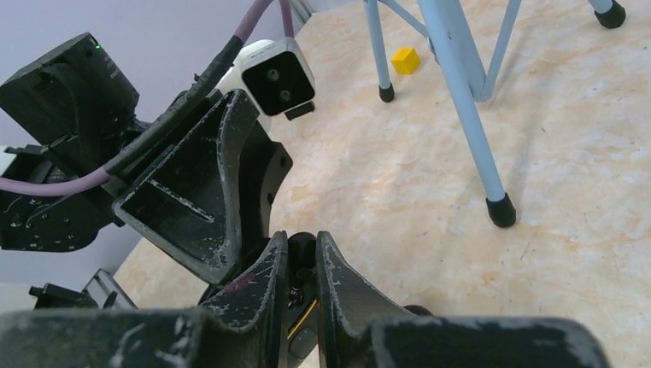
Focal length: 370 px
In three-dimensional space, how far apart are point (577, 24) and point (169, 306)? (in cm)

59.4

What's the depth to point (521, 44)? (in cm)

42.6

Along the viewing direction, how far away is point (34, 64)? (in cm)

22.2

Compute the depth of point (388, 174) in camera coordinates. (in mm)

417

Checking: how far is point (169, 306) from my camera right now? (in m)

0.495

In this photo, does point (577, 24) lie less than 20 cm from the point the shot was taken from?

No.

